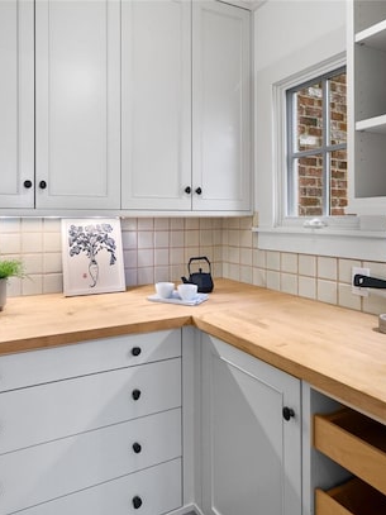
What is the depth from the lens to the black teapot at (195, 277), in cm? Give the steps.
Edges: (200, 255), (200, 293)
Real size across the view ~ 19.9 cm
Size in pixels = 293 - 255 = 38 px
Focal length ~ 380 px
Depth = focal length * real size / size in pixels = 380 * 19.9 / 38 = 199.0 cm
